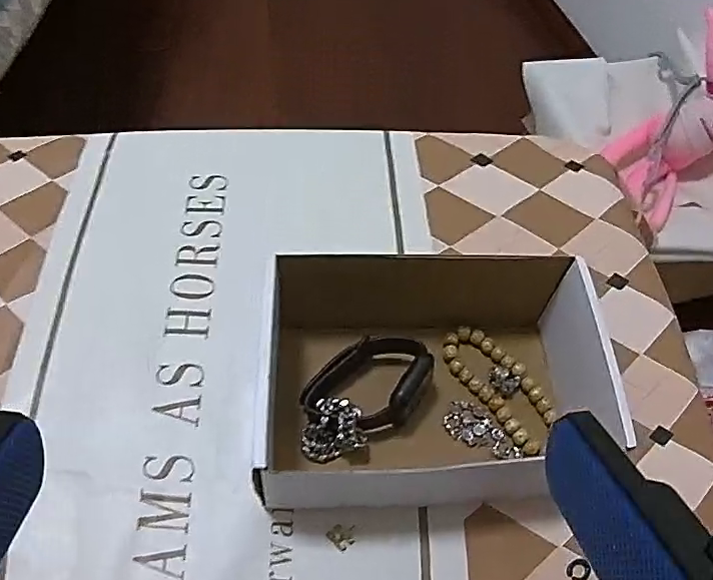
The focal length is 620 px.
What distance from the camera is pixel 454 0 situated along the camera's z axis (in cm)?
154.2

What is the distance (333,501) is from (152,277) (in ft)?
0.630

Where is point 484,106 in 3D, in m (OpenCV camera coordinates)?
(0.281, -0.389, 1.267)

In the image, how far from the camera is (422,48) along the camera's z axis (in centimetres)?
137.7

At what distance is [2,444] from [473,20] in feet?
5.313

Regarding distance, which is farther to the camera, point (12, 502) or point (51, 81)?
point (51, 81)

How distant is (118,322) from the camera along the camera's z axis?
37.0 cm

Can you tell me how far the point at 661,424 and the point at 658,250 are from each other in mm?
497

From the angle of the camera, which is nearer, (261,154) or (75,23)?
(261,154)

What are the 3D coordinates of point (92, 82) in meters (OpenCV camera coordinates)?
(-0.578, -0.454, 1.211)

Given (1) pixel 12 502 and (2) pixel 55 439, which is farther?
(2) pixel 55 439

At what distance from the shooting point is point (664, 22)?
99.8 cm

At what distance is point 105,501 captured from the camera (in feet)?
0.993

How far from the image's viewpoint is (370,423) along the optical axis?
0.328 meters

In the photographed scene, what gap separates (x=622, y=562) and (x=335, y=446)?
256 mm

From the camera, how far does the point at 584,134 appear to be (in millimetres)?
906

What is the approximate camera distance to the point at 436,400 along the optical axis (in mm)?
357
